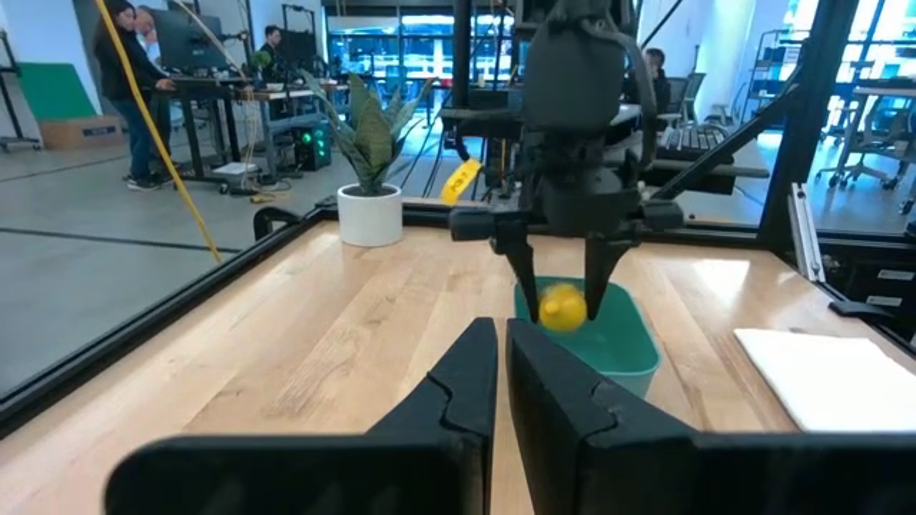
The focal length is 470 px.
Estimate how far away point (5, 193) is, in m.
3.774
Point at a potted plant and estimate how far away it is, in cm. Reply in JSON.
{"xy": [369, 140], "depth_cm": 63.1}
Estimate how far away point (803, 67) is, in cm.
61.4
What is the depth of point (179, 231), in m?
3.123
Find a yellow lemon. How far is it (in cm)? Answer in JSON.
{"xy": [561, 309], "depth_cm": 37.5}
